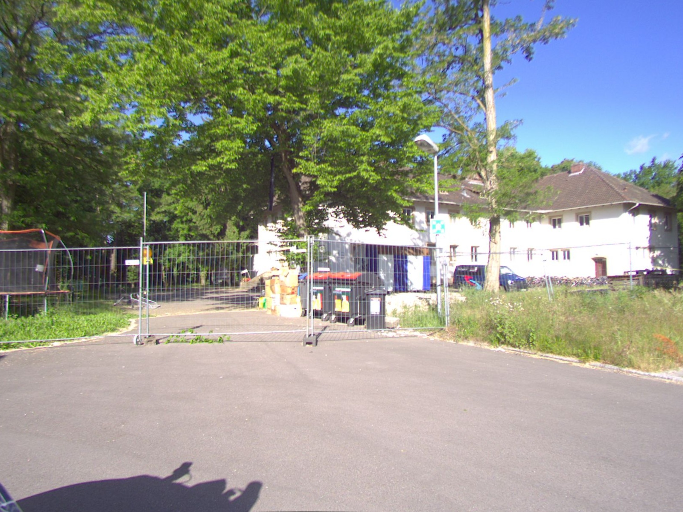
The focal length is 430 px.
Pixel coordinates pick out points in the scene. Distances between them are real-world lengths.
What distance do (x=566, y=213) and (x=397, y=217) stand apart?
34.4 metres

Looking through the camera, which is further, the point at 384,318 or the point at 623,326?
the point at 384,318

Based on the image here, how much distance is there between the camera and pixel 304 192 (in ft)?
63.0

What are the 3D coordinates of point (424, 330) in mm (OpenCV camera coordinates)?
(1848, 1612, 9729)

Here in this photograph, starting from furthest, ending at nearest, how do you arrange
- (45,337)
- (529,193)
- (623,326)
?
(529,193) → (45,337) → (623,326)

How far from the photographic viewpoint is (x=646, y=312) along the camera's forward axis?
9.19 m

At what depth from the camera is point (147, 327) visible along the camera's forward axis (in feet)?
38.4

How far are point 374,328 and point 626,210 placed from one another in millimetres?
38931

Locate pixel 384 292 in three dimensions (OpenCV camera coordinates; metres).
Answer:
(1.05, 0.87, 10.69)

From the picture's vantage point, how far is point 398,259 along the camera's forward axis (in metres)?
22.3

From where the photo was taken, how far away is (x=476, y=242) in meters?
41.4

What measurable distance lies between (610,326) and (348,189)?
31.7ft

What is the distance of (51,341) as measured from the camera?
8.80 m

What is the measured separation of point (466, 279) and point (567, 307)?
20.2 metres

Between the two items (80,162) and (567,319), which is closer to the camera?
(567,319)

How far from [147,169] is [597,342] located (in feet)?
51.3

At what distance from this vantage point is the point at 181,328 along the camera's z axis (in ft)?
36.4

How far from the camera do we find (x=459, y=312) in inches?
476

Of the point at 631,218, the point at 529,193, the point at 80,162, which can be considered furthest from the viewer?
the point at 631,218

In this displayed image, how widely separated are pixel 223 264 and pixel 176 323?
28933 millimetres

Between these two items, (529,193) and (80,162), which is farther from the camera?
(80,162)

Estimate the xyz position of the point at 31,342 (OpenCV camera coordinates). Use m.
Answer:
(-6.05, 1.65, 7.88)

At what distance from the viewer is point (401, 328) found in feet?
36.3
